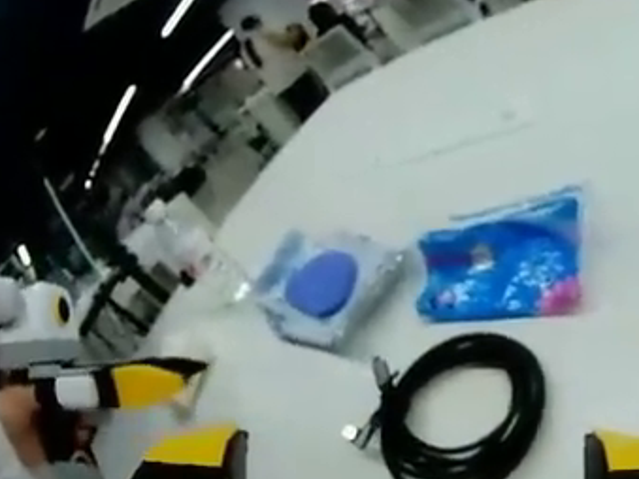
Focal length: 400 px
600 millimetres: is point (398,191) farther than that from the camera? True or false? false
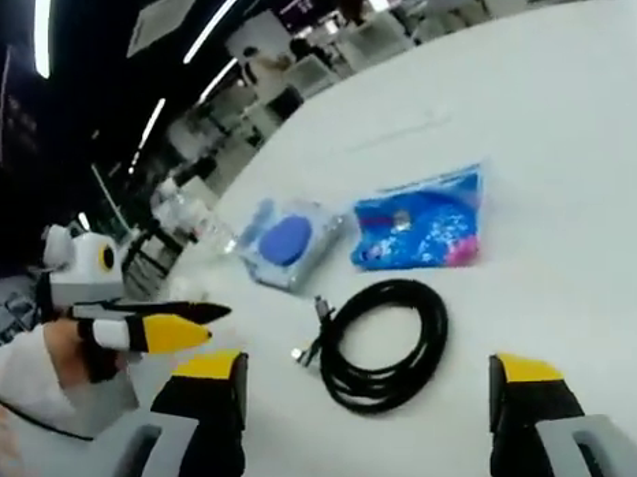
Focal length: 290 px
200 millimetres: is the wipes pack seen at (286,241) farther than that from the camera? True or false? true
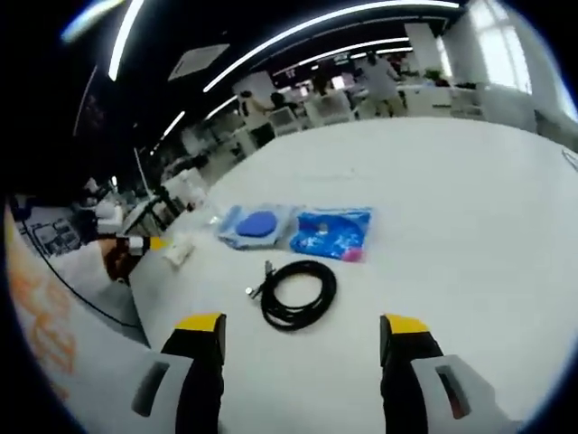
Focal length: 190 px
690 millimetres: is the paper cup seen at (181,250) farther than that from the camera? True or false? false
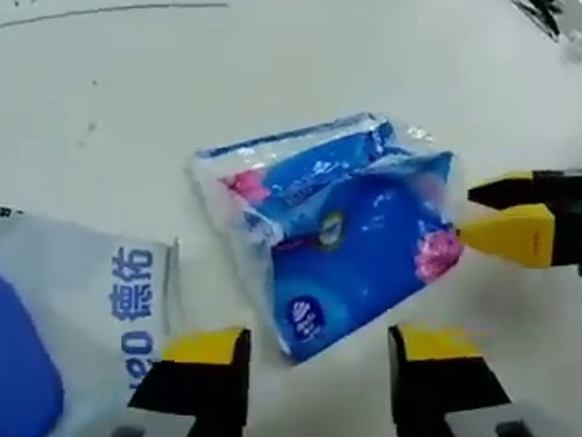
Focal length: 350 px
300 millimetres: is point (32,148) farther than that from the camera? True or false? false
